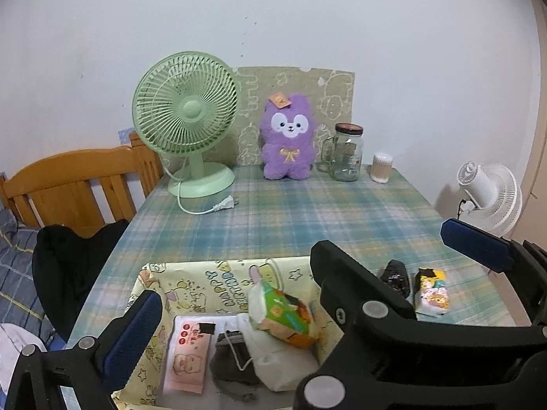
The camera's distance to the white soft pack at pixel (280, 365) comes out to 0.18 m.
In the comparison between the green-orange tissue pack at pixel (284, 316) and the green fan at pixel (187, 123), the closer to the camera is the green-orange tissue pack.
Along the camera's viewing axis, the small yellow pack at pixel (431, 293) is 0.27 m out.
